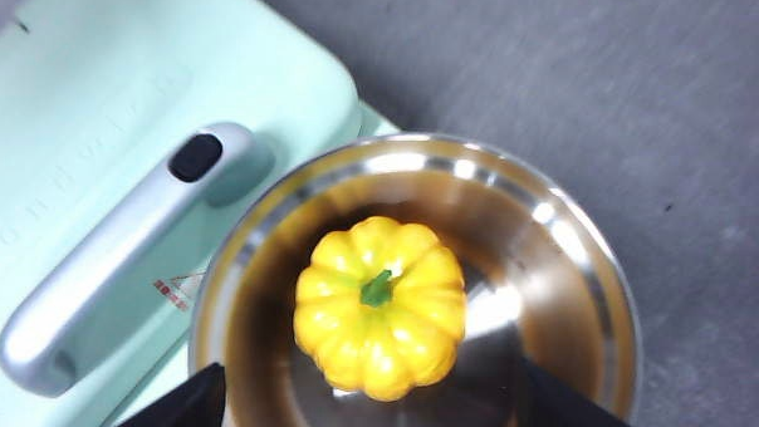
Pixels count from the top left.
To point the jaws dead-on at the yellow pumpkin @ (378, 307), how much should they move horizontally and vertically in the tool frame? Move 4 millimeters right and 37 millimeters down.
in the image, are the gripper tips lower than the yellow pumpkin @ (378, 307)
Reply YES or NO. YES.
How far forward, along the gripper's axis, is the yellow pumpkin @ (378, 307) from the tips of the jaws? Close to 105 millimeters.
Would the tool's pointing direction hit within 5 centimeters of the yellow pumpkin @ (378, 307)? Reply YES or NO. YES
